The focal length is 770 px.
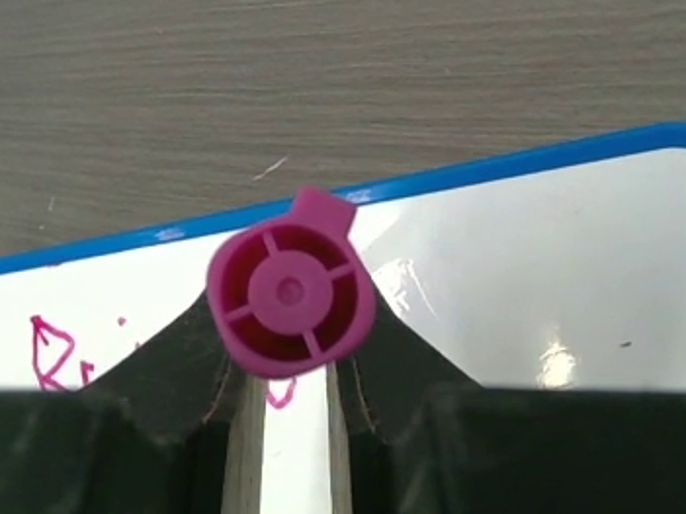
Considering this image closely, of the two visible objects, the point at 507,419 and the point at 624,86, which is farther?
the point at 624,86

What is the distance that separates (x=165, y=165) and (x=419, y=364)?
0.402m

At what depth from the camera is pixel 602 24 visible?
0.353 meters

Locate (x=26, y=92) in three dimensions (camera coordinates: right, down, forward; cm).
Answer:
(-25.0, -12.9, 58.4)

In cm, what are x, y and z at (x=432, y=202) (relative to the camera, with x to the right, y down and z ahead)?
(2.4, -1.5, 20.5)

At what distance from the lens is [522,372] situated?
0.207 m

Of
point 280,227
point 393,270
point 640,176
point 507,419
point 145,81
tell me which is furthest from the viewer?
point 145,81

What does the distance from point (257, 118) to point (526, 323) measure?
27.8cm

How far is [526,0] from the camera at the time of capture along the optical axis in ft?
1.241

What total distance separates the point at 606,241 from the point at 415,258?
4.9 cm

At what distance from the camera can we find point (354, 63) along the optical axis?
421 millimetres

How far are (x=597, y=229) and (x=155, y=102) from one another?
0.371 metres

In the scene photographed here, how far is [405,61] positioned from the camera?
0.403m

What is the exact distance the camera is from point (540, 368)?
20.5 cm

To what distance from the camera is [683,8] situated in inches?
13.21

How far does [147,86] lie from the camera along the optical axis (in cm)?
50.7

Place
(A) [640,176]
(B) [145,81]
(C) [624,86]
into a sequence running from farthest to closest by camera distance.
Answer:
(B) [145,81] > (C) [624,86] > (A) [640,176]

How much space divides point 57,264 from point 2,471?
0.762 ft

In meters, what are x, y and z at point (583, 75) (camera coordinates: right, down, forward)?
(0.110, -0.084, 0.348)

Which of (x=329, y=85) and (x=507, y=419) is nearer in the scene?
(x=507, y=419)

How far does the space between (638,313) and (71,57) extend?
1.637 feet

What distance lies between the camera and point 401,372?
8.8cm

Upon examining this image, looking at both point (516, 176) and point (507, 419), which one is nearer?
point (507, 419)
